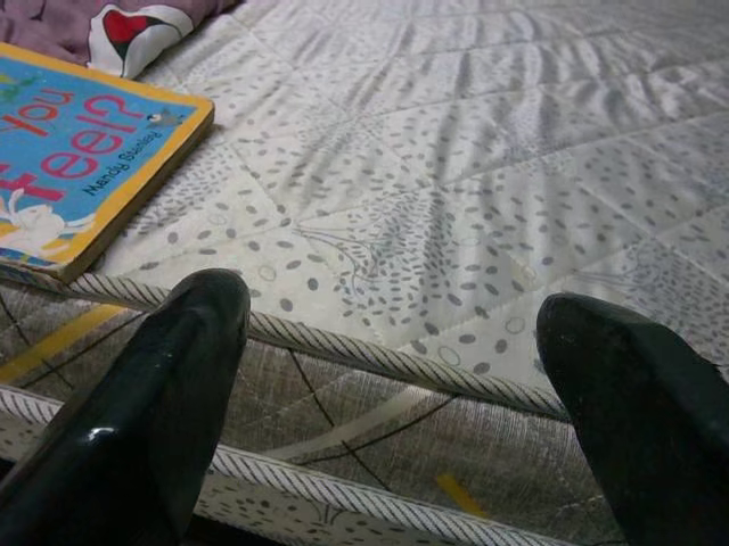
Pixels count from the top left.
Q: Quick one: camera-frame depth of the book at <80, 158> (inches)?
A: Around 10.2 in.
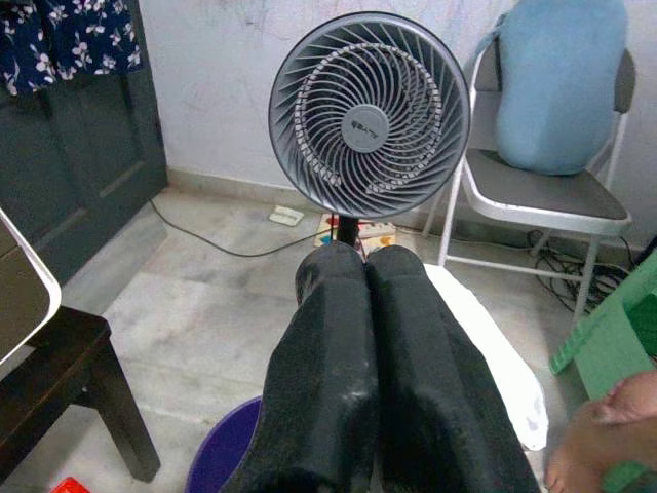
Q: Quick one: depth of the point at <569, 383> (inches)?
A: Around 39.7 in.
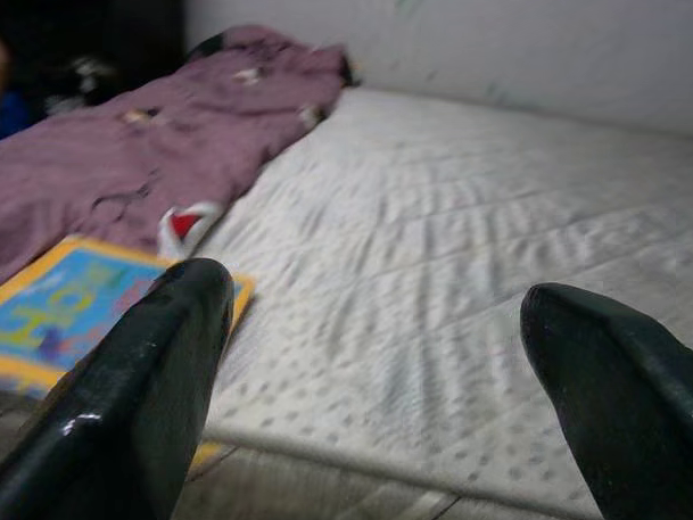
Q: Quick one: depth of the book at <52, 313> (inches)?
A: Around 14.2 in.
